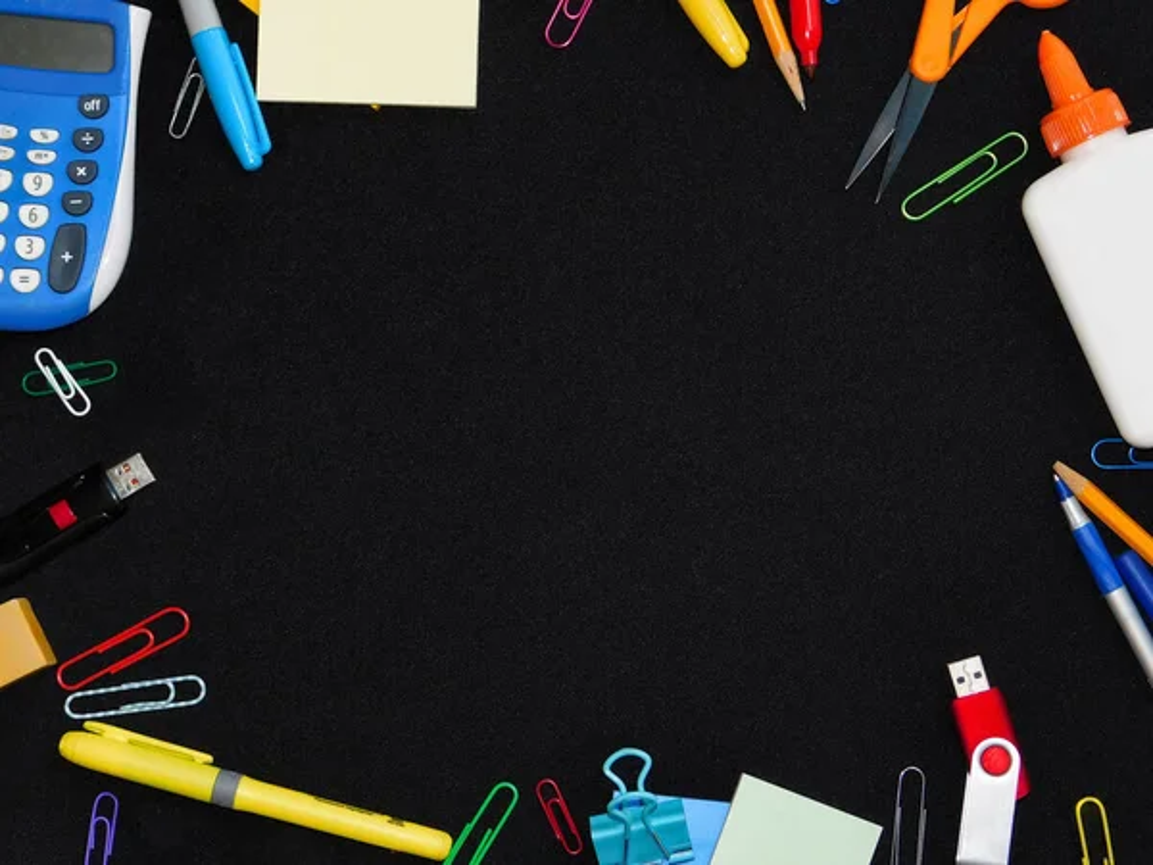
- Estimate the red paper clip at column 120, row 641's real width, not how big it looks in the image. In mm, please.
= 11
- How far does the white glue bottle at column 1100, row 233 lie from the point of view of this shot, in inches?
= 28.9
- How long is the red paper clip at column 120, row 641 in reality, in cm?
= 5.0
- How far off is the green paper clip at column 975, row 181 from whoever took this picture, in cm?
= 75.7
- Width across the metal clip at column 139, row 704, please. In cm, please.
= 0.9
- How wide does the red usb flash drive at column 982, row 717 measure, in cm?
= 1.9
